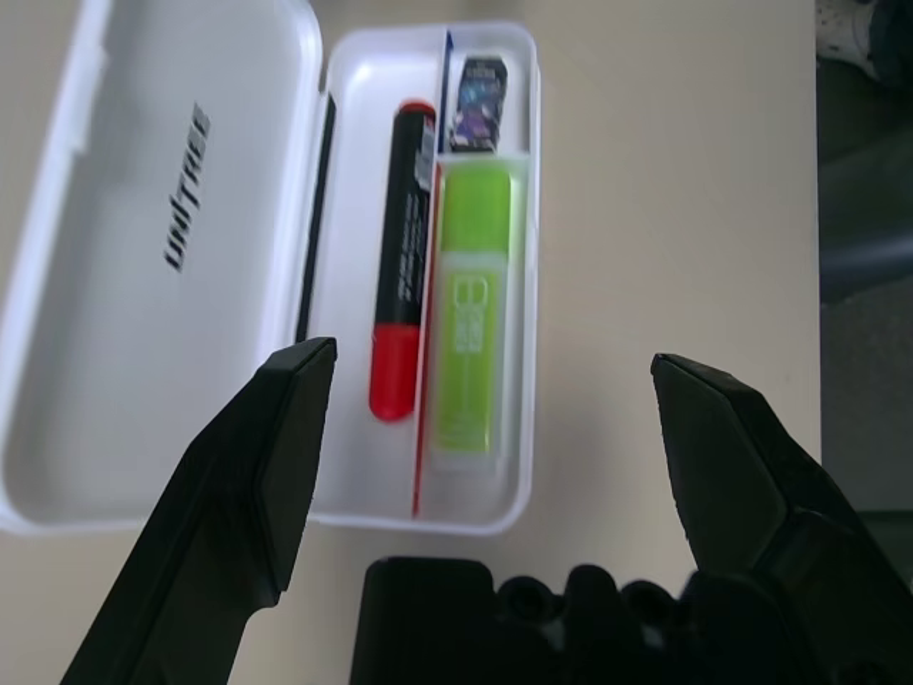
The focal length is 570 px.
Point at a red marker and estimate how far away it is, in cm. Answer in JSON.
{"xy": [401, 281], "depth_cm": 20.1}
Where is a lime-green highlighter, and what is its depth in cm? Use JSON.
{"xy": [471, 288], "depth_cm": 19.9}
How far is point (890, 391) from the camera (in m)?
0.812
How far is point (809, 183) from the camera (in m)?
0.205
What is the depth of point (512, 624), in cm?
6.1
